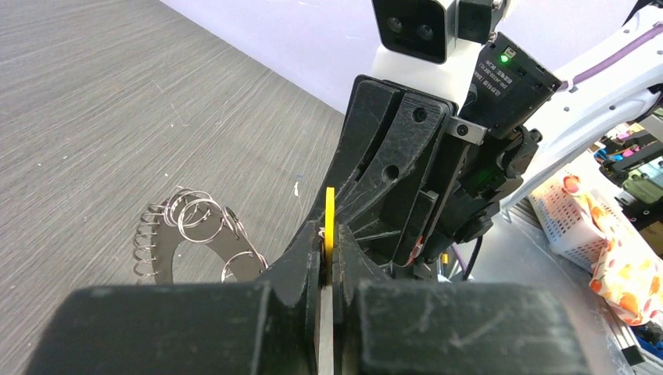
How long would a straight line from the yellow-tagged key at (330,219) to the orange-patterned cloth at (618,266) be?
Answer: 0.763 meters
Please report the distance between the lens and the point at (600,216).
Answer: 0.691 meters
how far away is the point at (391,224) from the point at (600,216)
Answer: 0.721 meters
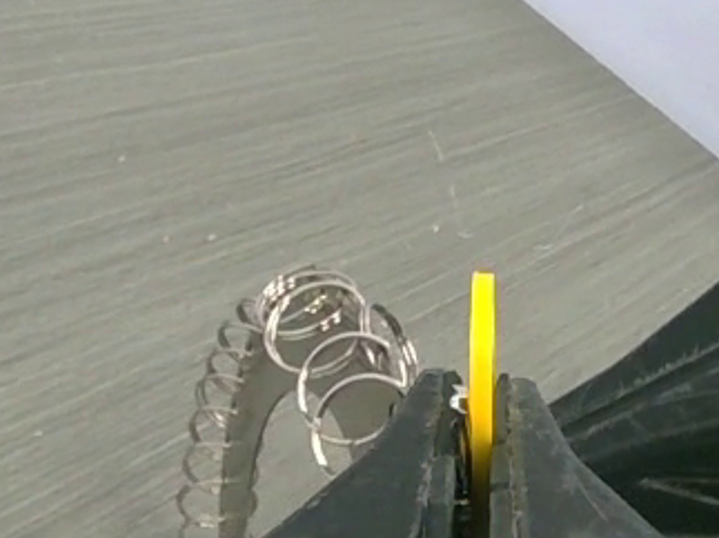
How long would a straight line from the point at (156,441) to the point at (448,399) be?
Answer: 0.267 meters
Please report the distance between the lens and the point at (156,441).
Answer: 0.377 meters
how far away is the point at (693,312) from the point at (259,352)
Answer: 0.100 meters
